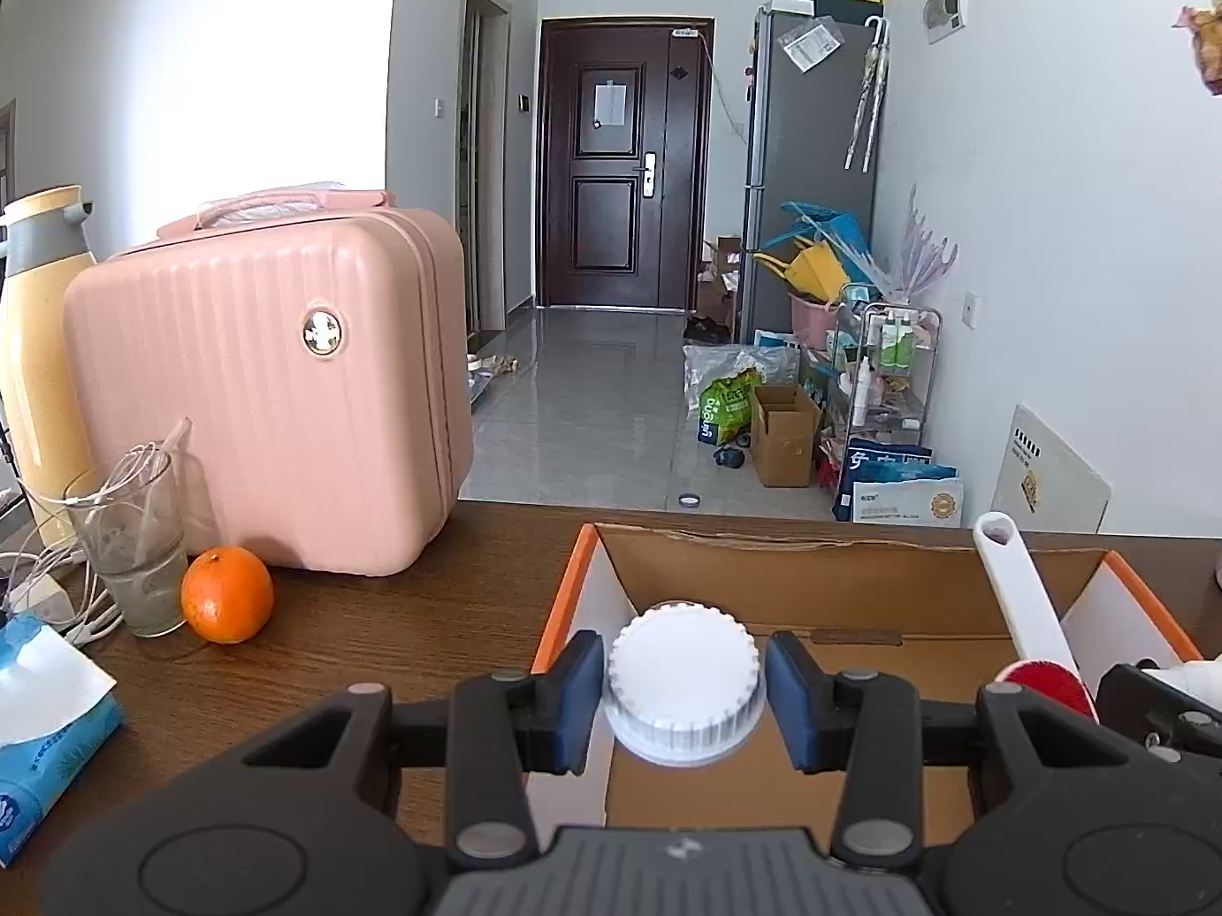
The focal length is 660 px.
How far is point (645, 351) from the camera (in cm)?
371.2
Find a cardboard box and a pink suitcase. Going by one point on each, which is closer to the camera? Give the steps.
Cardboard box: pixel (786, 416), depth ≈ 216.6 cm
Pink suitcase: pixel (304, 340), depth ≈ 32.6 cm
Comparison: 32.6 < 216.6
Closer to the camera: pink suitcase
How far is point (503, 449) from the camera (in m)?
2.481
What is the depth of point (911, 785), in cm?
6.9
